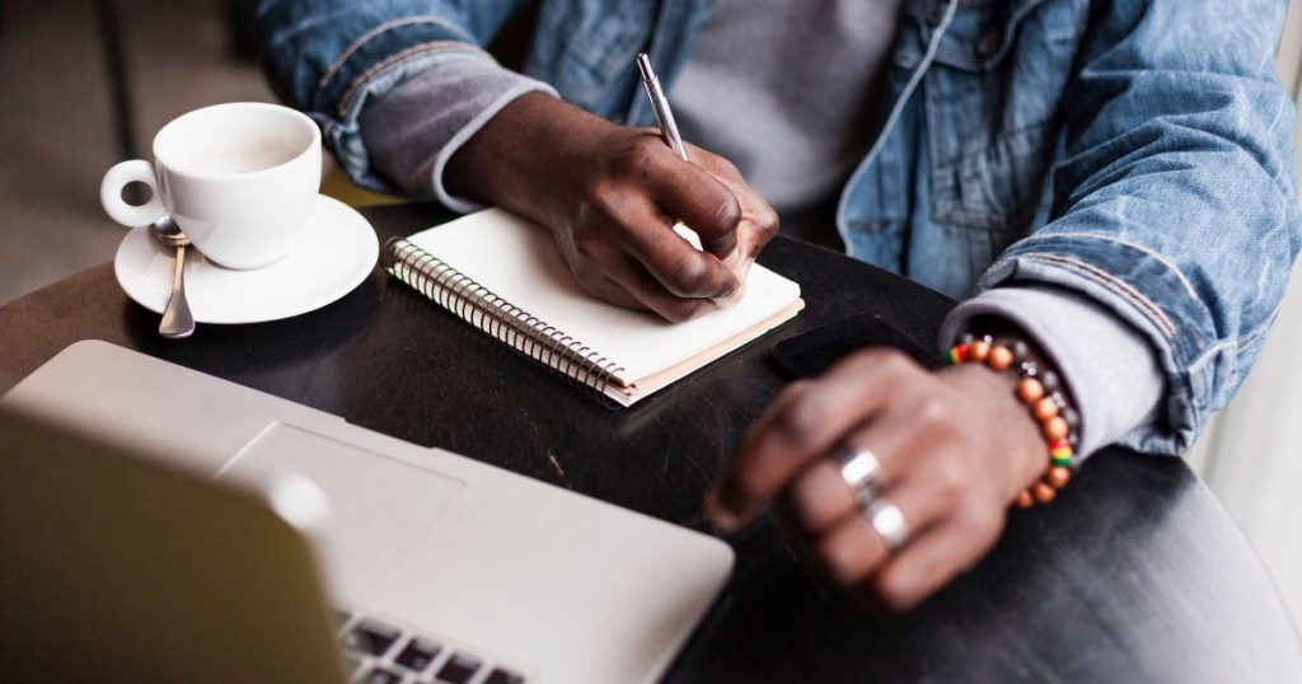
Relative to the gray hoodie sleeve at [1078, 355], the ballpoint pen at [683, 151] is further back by 0.145 m.
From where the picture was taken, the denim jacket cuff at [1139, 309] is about 0.786 m away.
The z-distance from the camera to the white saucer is 0.880 m.
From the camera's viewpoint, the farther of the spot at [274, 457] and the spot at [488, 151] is the spot at [488, 151].
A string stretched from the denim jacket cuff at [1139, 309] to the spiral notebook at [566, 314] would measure 0.290 m.
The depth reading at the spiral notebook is 0.862 m.
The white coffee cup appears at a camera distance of 0.836 m.
